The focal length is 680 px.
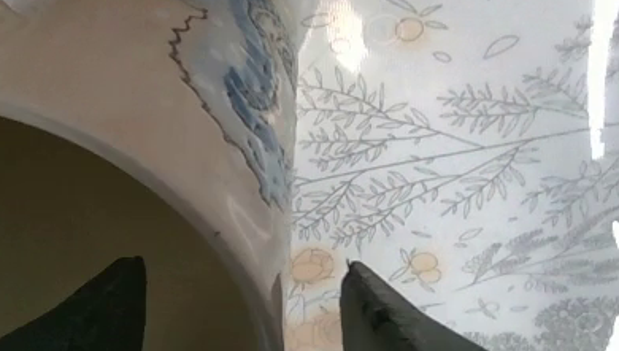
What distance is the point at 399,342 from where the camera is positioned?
95mm

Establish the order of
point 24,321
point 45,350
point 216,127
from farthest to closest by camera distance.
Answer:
point 24,321, point 216,127, point 45,350

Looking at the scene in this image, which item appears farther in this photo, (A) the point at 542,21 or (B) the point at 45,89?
(A) the point at 542,21

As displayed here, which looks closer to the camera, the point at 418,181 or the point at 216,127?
the point at 216,127

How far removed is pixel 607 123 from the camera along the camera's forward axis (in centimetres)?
23.6

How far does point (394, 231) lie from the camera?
0.878ft

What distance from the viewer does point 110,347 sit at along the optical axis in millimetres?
104

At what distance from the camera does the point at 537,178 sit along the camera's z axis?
9.86 inches

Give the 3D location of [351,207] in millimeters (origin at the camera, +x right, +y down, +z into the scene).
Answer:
(15, 12, 262)

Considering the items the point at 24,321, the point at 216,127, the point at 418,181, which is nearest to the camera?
the point at 216,127

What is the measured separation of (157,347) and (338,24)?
4.74 inches

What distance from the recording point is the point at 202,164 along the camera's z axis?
98mm

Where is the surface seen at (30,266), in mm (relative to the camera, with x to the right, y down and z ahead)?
(-68, 22, 161)

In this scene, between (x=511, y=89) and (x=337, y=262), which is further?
(x=337, y=262)

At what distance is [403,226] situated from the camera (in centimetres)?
26.6

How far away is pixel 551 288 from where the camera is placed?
10.99 inches

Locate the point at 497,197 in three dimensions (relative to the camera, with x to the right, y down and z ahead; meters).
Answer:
(0.068, 0.008, 0.256)

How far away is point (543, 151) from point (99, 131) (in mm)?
190

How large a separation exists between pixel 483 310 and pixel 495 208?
5.2cm

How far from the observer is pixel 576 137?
0.240m

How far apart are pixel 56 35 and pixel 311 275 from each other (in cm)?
19.3

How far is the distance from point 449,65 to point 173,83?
0.457 ft

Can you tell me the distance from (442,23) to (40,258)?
5.50 inches
